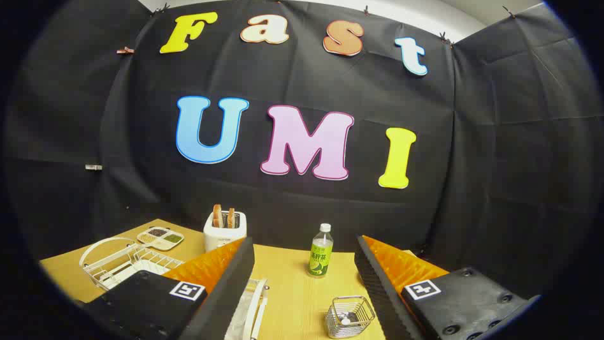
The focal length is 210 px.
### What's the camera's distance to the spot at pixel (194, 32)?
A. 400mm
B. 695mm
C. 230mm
B

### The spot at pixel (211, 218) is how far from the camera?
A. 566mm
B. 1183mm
A

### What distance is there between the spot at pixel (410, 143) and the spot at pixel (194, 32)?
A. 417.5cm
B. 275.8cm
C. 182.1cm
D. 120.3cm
D

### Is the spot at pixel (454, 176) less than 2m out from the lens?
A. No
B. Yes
B

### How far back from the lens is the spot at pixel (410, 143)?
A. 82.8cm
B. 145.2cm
A

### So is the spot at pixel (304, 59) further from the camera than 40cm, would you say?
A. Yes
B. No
A

